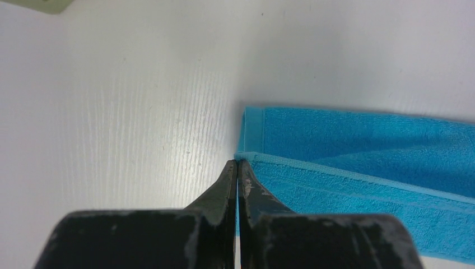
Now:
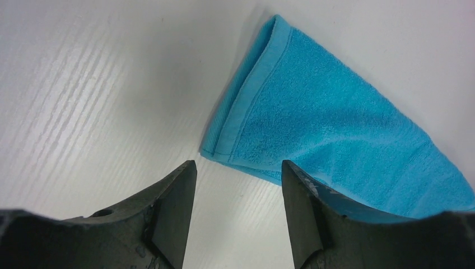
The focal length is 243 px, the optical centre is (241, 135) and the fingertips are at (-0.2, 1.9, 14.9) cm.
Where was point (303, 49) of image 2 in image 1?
[282, 123]
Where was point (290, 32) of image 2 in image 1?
[262, 115]
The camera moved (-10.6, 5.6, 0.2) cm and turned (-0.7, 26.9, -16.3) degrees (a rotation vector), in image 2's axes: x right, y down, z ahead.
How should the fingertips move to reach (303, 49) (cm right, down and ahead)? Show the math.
Same point in image 1: (282, 123)
Lens distortion: small
Corrected for the turn = (282, 123) rotated by (0.7, -26.9, 16.3) degrees = (169, 115)
Shift in x = 169 - 303 = -134 px
Pixels from centre = 169 - 241 = -72 px
Depth = (focal length · move right - pixels from centre · move ahead) / shift = (243 · (-10.6) - (-72) · 0.2) / (-134) = (-2575.8 - (-14.4)) / (-134) = -2561.4 / (-134) = 19.1 cm
Right of the camera = (x - centre x) · depth / focal length = (303 - 241) · 19.1 / 243 = 4.9 cm
Down from the camera = (y - centre y) · depth / focal length = (49 - 135) · 19.1 / 243 = -6.8 cm
From the fingertips = (right, down, depth) - fingertips = (4.9, -6.8, 19.1) - (-0.2, 1.9, 14.9) = (5.1, -8.7, 4.2) cm
Would the fingertips close on that exact spot? no
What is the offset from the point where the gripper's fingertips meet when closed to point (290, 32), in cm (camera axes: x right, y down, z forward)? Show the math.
Same point in image 1: (262, 115)
Lens distortion: small
Corrected for the turn = (262, 115) rotated by (0.7, -26.9, 16.3) degrees = (151, 101)
Shift in x = 151 - 290 = -139 px
Pixels from centre = 151 - 241 = -90 px
Depth = (focal length · move right - pixels from centre · move ahead) / shift = (243 · (-10.6) - (-90) · 0.2) / (-139) = (-2575.8 - (-18)) / (-139) = -2557.8 / (-139) = 18.4 cm
Right of the camera = (x - centre x) · depth / focal length = (290 - 241) · 18.4 / 243 = 3.7 cm
Down from the camera = (y - centre y) · depth / focal length = (32 - 135) · 18.4 / 243 = -7.8 cm
From the fingertips = (right, down, depth) - fingertips = (3.7, -7.8, 18.4) - (-0.2, 1.9, 14.9) = (3.9, -9.7, 3.5) cm
Would the fingertips close on that exact spot? no
